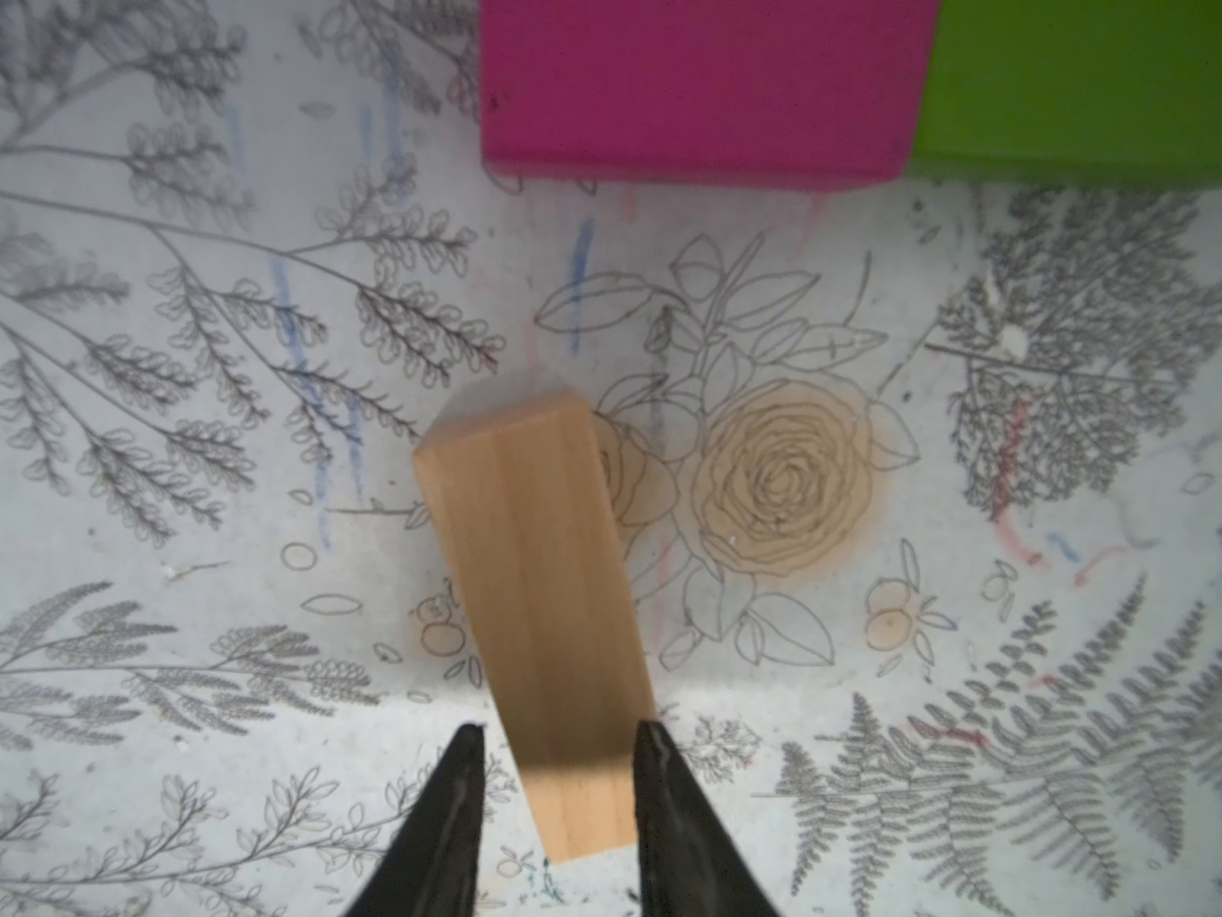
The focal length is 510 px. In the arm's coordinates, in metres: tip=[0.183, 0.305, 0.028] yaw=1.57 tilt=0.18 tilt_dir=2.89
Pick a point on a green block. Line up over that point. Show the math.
Green block: at (1109, 89)
Where the gripper would land: (562, 751)
Offset right in the picture ~ 0.079 m
Offset up in the picture ~ 0.103 m
Picture right, in the arm's axes = (cos(yaw), sin(yaw)) = (cos(1.57), sin(1.57)) = (0.001, 1.000)
Picture up, in the arm's axes = (-sin(yaw), cos(yaw)) = (-1.000, 0.001)
Move = offset right * picture right + offset up * picture up = 0.079 * (0.001, 1.000) + 0.103 * (-1.000, 0.001) = (-0.103, 0.079) m
New position = tip + move = (0.183, 0.305) + (-0.103, 0.079) = (0.080, 0.384) m
Distance to move = sqrt((-0.103)**2 + 0.079**2) = 0.130 m
Lined up before the move (within 0.02 m)? 0.130 >= 0.02, so no
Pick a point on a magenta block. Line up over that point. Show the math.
Magenta block: at (698, 89)
Where the gripper would land: (562, 751)
Offset right in the picture ~ 0.018 m
Offset up in the picture ~ 0.101 m
Picture right, in the arm's axes = (cos(yaw), sin(yaw)) = (cos(1.57), sin(1.57)) = (0.001, 1.000)
Picture up, in the arm's axes = (-sin(yaw), cos(yaw)) = (-1.000, 0.001)
Move = offset right * picture right + offset up * picture up = 0.018 * (0.001, 1.000) + 0.101 * (-1.000, 0.001) = (-0.101, 0.018) m
New position = tip + move = (0.183, 0.305) + (-0.101, 0.018) = (0.082, 0.323) m
Distance to move = sqrt((-0.101)**2 + 0.018**2) = 0.103 m
Lined up before the move (within 0.02 m)? 0.103 >= 0.02, so no
